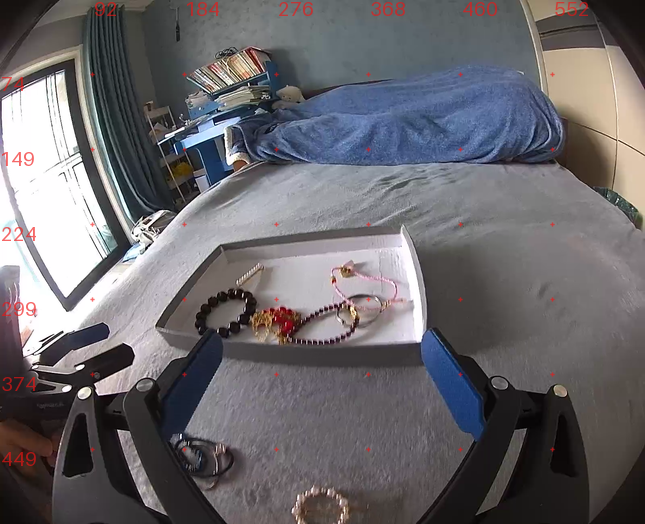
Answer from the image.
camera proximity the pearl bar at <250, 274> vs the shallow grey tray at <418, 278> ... The shallow grey tray
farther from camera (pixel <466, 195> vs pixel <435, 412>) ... Pixel <466, 195>
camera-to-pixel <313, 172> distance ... 81 cm
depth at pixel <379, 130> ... 77 cm
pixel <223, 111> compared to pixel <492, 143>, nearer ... Pixel <492, 143>
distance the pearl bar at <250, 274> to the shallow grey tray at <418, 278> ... 23 cm
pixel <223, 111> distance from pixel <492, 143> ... 131 cm
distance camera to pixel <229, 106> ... 107 cm
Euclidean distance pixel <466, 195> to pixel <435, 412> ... 45 cm
